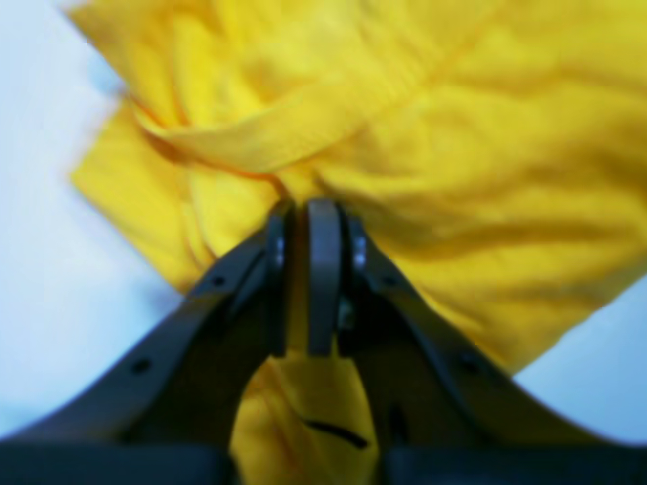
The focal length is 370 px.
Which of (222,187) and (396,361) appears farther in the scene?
(222,187)

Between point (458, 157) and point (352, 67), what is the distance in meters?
0.048

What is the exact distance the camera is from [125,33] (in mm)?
131

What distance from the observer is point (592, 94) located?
0.386ft

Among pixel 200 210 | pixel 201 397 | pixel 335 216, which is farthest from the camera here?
pixel 200 210

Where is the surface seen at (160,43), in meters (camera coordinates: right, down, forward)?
(-0.062, -0.075, 0.136)

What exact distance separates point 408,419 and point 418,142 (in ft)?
0.291

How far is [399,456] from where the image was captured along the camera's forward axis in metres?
0.039

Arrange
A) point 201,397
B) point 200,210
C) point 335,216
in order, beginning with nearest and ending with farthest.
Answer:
1. point 201,397
2. point 335,216
3. point 200,210

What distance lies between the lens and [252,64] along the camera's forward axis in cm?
13.6

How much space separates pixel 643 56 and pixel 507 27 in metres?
0.040

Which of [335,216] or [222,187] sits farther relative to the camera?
[222,187]

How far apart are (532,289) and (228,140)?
0.365 feet

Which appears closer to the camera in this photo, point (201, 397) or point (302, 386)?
point (201, 397)

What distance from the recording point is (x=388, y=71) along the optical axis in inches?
5.04

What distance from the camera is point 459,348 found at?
6.6cm

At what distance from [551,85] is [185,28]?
0.130 metres

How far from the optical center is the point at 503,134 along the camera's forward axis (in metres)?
0.122

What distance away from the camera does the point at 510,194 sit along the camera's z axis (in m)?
0.121

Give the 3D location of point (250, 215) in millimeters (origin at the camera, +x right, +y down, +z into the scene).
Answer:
(-27, -10, 135)

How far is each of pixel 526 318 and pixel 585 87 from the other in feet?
0.247

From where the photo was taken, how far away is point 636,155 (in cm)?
11.5

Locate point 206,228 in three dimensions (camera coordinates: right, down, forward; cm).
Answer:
(-4.3, -0.5, 13.2)
